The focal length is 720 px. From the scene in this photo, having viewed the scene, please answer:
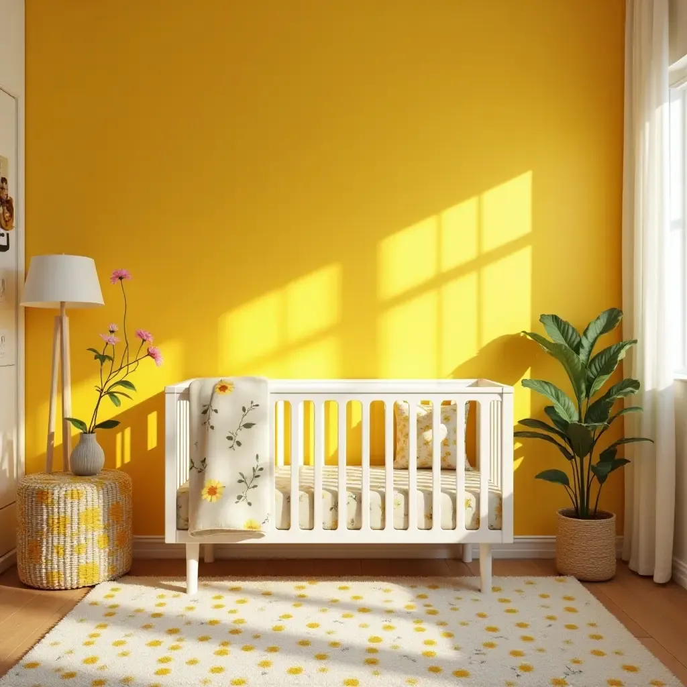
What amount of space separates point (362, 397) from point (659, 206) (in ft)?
4.70

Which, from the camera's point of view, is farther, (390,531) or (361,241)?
(361,241)

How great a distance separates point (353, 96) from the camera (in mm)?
3219

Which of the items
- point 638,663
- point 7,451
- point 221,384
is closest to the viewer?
point 638,663

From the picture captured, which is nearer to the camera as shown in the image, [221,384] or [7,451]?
[221,384]

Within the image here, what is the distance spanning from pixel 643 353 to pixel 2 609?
8.67 feet

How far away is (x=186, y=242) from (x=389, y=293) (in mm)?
938

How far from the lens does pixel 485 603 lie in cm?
257

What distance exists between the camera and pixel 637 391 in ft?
9.63

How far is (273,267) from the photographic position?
127 inches

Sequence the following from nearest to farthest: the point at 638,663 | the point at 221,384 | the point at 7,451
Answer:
the point at 638,663 → the point at 221,384 → the point at 7,451

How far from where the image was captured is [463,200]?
3.21 m

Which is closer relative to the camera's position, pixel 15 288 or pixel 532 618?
pixel 532 618

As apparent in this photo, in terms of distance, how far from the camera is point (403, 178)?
322cm

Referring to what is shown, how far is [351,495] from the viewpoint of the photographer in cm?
266

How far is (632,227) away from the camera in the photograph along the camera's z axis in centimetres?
309

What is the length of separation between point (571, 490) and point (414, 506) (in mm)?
927

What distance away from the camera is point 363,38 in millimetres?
3213

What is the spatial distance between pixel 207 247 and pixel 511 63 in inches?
62.8

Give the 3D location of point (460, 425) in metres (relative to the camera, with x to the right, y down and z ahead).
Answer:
(0.43, 0.30, 2.62)

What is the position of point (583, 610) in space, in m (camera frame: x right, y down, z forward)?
(0.84, 0.93, 2.50)

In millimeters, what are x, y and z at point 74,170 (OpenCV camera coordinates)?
(-1203, -773, 3205)

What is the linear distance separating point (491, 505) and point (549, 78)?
191cm
